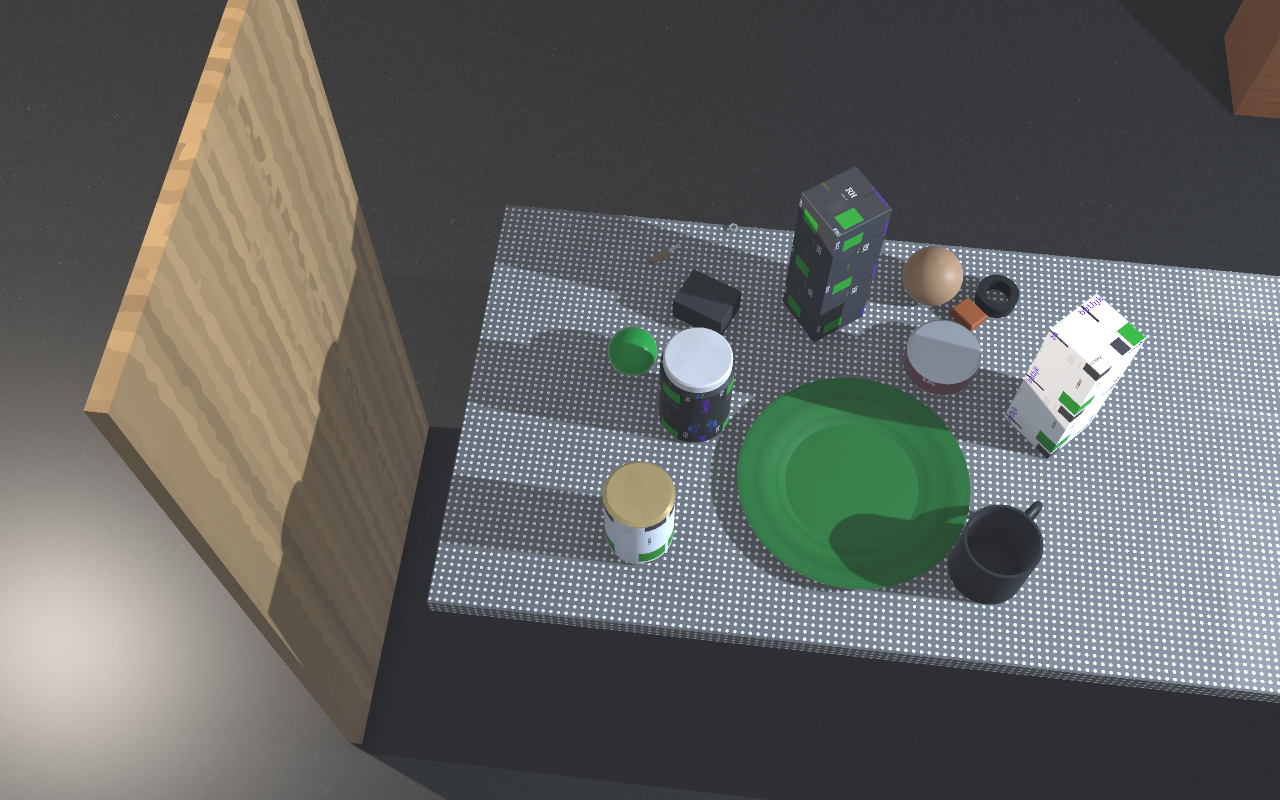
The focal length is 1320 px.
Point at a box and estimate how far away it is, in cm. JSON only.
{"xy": [835, 252], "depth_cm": 139.0}
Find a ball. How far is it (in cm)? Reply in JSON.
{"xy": [632, 351], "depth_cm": 148.6}
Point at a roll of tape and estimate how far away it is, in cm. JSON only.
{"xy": [1001, 286], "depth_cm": 157.9}
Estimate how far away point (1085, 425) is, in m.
1.484
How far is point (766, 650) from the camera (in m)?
2.074
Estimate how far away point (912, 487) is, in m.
1.460
